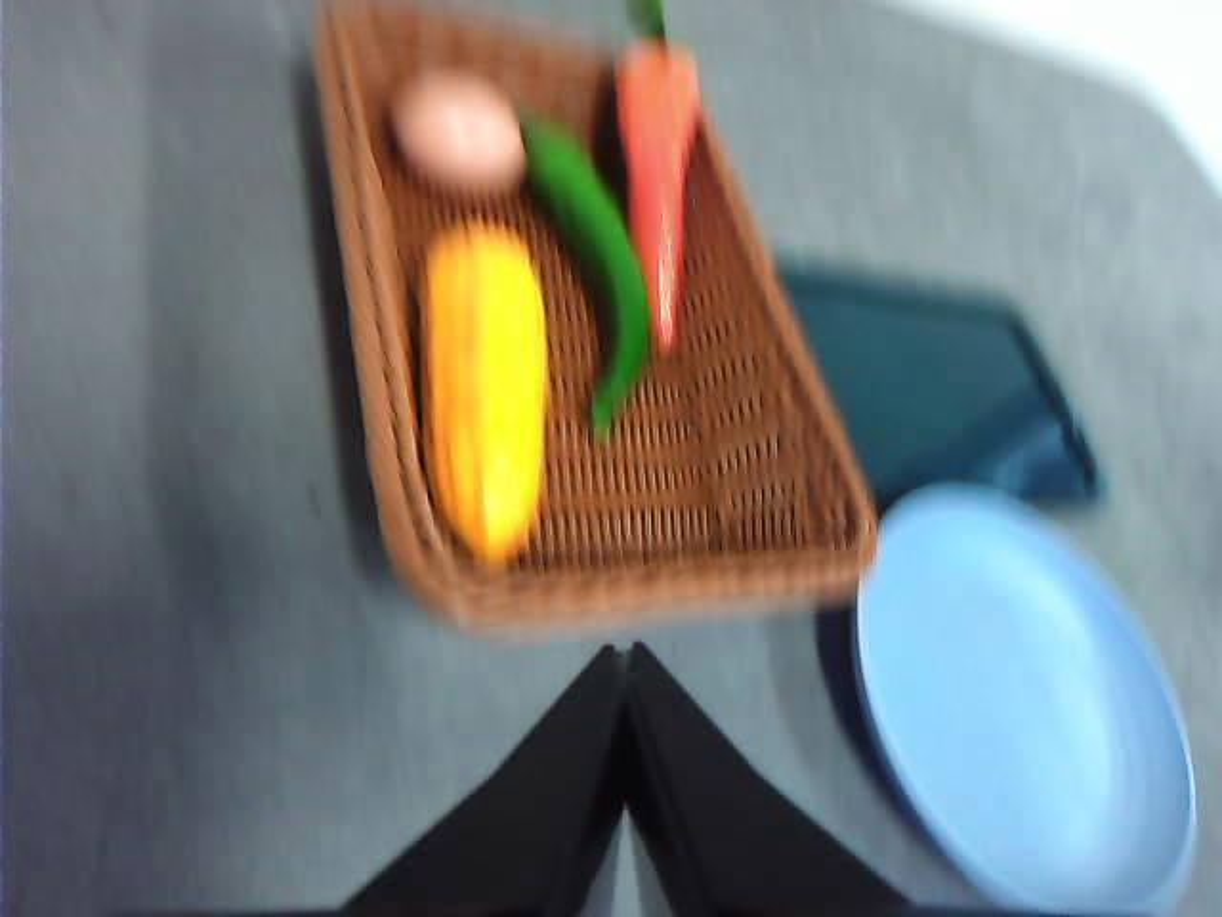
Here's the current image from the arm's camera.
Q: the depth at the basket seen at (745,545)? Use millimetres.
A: ~363 mm
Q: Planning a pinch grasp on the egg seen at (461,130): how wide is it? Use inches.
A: ~2.2 in
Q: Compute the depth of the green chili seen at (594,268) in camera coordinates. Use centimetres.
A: ~39.7 cm
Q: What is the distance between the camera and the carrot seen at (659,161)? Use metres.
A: ~0.411 m
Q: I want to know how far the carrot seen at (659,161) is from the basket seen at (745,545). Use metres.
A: ~0.187 m
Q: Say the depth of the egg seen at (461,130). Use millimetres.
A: ~380 mm
